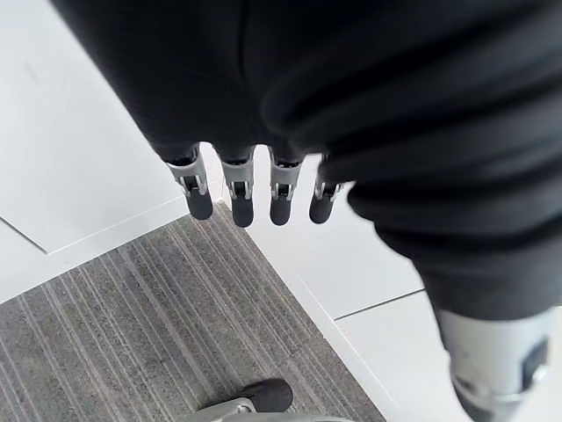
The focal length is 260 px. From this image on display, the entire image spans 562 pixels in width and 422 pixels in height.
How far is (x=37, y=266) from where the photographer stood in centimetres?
49.7

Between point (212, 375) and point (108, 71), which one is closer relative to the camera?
point (108, 71)

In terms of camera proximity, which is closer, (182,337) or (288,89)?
(288,89)

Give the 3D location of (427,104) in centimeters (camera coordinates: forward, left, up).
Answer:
(5.2, -2.8, 2.2)

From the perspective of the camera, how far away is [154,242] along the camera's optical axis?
2.096 ft

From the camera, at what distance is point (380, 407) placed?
1.870ft

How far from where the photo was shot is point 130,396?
499 mm

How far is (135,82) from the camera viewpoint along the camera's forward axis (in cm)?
6.4

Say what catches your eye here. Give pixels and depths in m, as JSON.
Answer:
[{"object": "soft black cover", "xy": [368, 88], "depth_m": 0.054}]

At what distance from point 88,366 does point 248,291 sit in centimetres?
33.0

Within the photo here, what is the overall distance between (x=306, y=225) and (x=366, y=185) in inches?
14.93

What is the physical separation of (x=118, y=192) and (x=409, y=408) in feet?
2.161

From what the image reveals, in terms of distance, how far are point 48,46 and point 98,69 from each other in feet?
0.988

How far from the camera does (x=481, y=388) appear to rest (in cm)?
9.8

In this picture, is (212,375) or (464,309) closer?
(464,309)

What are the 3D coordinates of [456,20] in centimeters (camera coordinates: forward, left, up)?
(4.2, -2.7, 3.2)

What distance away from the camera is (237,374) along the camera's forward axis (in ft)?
1.817

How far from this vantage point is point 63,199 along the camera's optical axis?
41.4cm
